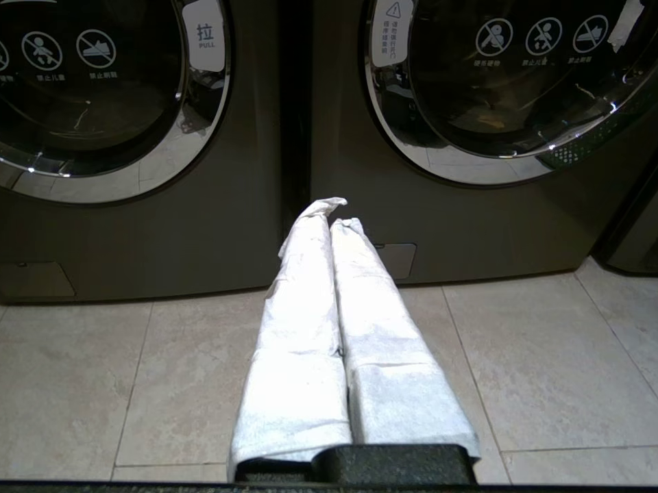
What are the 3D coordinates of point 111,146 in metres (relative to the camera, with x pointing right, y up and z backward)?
(-0.384, 0.177, -0.751)

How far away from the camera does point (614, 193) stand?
97.2 centimetres

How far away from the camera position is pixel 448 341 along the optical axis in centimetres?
98.4

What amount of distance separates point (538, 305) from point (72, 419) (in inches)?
40.53

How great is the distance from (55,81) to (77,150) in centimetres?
12.6

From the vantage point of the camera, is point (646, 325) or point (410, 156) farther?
point (646, 325)

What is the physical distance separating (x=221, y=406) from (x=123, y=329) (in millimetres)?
311

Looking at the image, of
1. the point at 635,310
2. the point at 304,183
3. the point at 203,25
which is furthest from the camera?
the point at 635,310

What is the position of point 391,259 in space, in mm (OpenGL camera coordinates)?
(131, -29, -1009)

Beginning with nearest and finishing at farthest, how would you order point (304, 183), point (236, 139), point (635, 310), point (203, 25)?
point (203, 25) < point (236, 139) < point (304, 183) < point (635, 310)

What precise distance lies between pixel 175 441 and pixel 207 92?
62.6 cm

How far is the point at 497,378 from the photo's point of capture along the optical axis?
3.031ft

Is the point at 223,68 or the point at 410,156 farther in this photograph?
the point at 410,156

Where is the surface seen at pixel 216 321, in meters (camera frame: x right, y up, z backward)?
(-0.261, -0.171, -1.003)

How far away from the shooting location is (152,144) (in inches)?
29.31

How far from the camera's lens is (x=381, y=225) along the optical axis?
0.94m

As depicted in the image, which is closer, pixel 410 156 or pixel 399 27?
pixel 399 27

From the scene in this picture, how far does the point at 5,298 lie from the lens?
3.205 feet

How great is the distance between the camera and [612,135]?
854 millimetres

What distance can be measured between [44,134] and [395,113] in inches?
23.02

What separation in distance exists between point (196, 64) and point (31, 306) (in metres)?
0.75

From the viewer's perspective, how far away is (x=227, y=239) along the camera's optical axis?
0.93 m

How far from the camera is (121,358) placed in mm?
926
